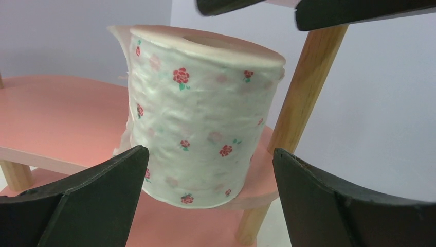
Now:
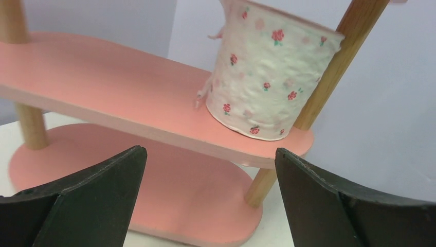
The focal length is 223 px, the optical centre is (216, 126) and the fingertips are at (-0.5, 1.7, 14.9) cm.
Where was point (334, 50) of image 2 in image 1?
[273, 83]
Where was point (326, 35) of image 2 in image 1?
[251, 68]
